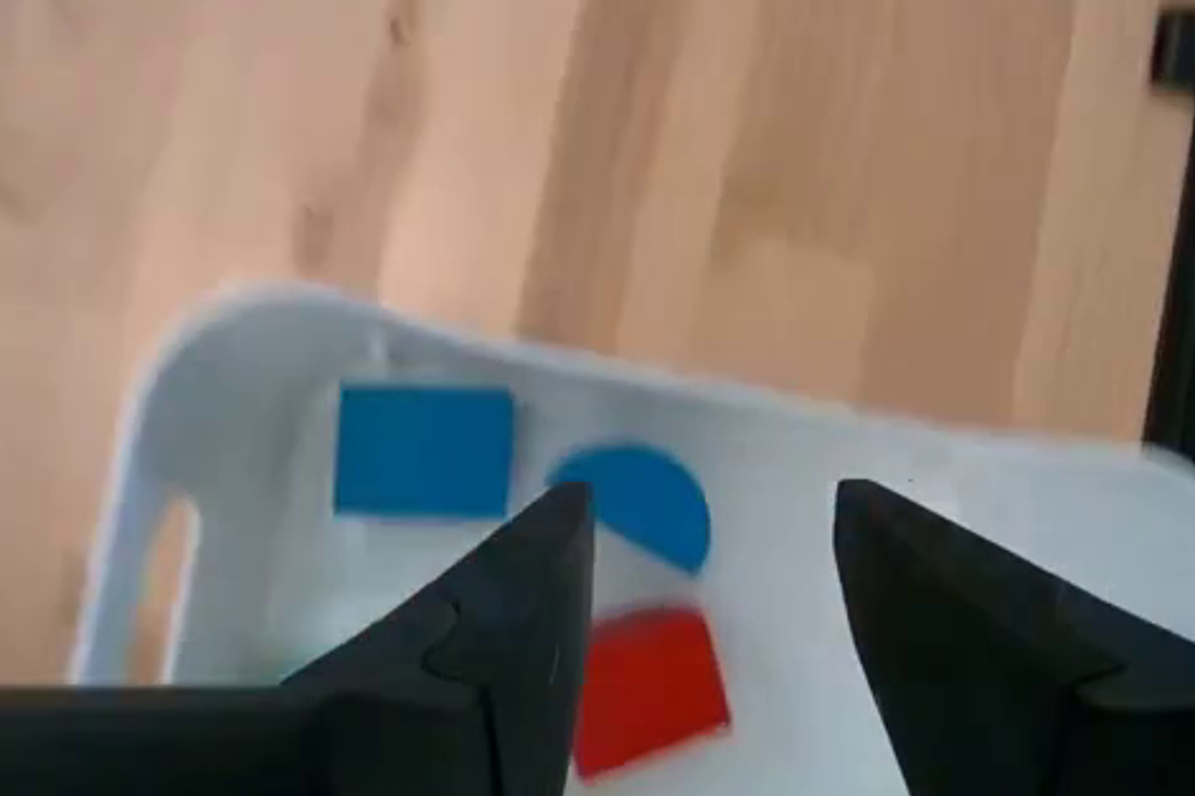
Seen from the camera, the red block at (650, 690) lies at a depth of 200 millimeters.
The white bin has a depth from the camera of 153 millimeters.
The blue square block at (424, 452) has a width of 40 millimeters.
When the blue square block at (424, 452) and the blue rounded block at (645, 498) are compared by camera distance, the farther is the blue rounded block.
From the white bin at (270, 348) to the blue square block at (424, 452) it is 47 millimeters.
